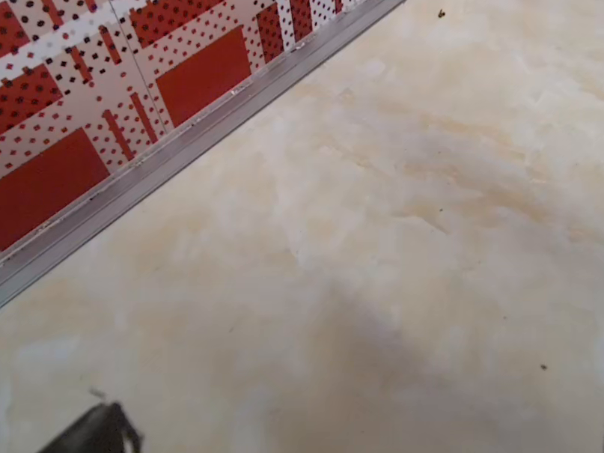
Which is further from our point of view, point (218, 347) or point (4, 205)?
point (4, 205)

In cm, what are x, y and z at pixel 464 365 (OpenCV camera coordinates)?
(6.5, 4.9, 20.1)

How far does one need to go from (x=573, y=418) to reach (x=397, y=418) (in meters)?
0.06

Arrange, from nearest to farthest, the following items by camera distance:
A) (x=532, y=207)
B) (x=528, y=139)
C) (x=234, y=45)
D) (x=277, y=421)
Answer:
(x=277, y=421), (x=532, y=207), (x=528, y=139), (x=234, y=45)

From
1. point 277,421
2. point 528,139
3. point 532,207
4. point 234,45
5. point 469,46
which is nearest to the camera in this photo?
point 277,421

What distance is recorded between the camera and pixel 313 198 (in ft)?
0.82

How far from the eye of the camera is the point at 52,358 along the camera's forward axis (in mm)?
226

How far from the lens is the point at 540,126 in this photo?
255mm

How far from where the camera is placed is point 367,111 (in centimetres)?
27.5

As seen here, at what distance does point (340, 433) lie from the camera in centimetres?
19.6

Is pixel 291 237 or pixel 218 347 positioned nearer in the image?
pixel 218 347

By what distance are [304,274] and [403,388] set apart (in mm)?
61

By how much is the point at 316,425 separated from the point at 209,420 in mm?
40

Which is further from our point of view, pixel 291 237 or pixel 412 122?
pixel 412 122

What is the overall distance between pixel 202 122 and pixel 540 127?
0.715 feet

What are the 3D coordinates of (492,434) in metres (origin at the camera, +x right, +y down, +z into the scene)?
(0.070, 0.069, 0.188)

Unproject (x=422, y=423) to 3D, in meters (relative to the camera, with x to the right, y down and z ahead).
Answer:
(0.046, 0.066, 0.194)

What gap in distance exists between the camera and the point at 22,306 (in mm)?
239

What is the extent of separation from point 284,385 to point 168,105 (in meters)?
0.20

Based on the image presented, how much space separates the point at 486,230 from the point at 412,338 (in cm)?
6.0

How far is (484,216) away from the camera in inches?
9.16

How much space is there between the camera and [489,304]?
21.2 cm

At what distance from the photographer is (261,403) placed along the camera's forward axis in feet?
0.67
